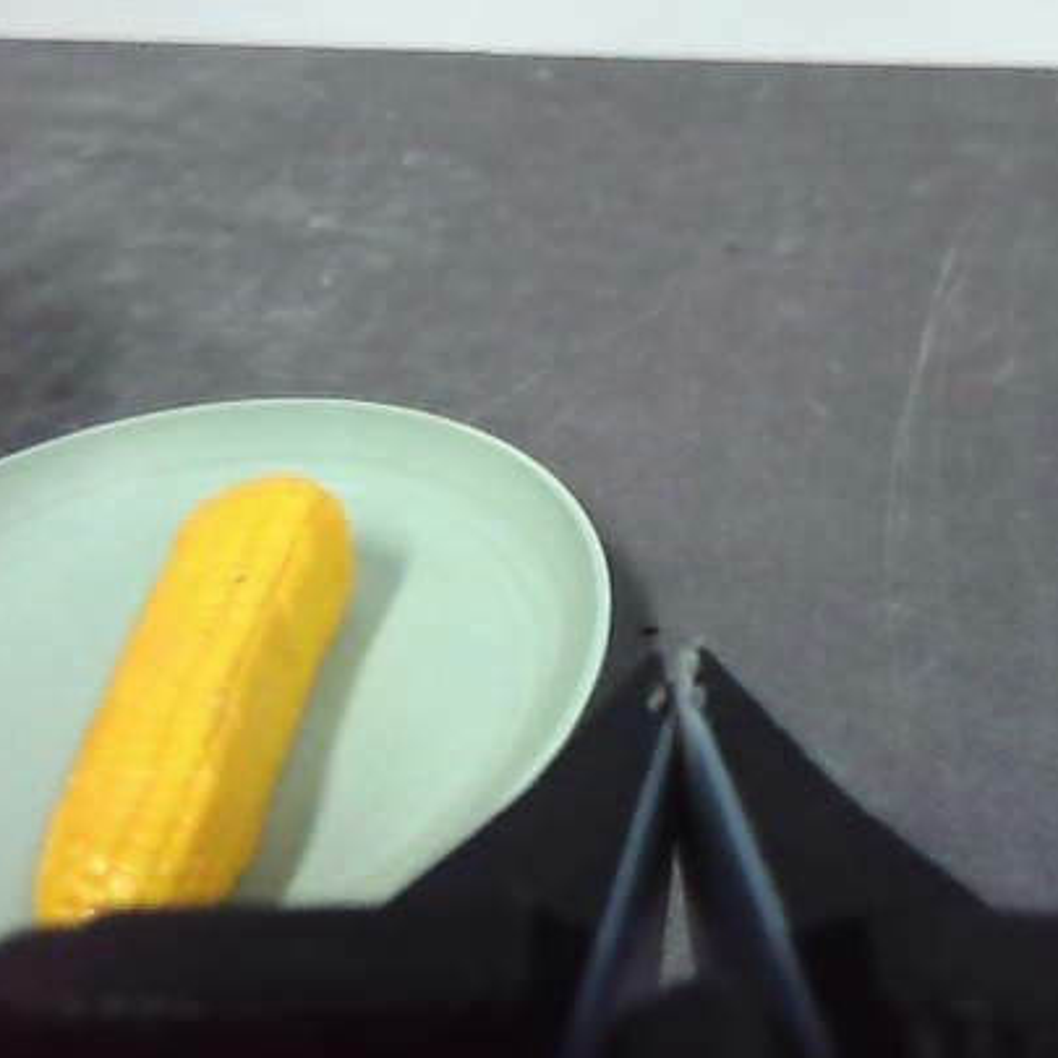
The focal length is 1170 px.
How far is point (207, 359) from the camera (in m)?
0.434
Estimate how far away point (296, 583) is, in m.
0.278
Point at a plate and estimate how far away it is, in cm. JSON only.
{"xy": [489, 612], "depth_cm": 31.1}
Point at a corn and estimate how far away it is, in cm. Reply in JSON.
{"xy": [199, 693], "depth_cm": 24.1}
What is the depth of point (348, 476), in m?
0.352
